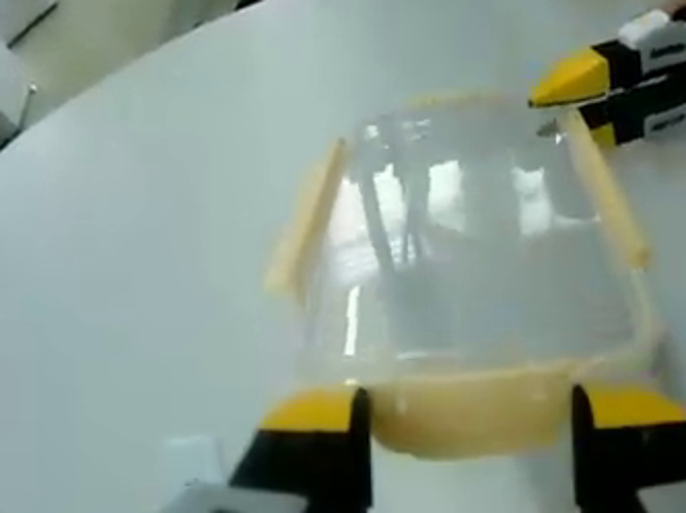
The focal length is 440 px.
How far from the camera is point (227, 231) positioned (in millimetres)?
357

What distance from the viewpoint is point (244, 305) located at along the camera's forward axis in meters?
0.33

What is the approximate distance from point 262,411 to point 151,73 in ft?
1.35

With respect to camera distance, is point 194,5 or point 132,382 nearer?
point 132,382

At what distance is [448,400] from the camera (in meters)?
0.12

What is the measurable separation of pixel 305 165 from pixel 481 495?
10.91 inches

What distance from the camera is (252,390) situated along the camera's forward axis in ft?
1.01

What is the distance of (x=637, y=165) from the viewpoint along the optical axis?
0.876ft

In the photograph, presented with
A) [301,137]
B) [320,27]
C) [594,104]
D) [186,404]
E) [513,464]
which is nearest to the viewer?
[594,104]

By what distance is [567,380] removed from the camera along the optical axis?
0.354ft

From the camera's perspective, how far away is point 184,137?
0.41m

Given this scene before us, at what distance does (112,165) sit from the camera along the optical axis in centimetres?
43.6

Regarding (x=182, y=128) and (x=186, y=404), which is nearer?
(x=186, y=404)

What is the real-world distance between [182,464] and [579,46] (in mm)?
495

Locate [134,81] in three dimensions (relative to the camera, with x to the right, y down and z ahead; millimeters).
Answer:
(-280, -201, 479)

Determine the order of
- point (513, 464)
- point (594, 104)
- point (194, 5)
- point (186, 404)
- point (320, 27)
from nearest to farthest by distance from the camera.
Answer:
point (594, 104), point (513, 464), point (186, 404), point (320, 27), point (194, 5)

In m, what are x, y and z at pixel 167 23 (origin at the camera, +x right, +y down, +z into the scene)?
(-1.004, -1.132, 1.928)

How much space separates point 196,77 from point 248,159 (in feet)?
0.50

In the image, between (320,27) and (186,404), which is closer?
(186,404)

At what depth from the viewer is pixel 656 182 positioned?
25.8 cm

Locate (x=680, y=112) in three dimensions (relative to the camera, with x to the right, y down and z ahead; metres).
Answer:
(0.202, -0.084, 0.194)

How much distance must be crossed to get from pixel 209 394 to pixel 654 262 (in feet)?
1.12

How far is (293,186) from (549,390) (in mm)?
276
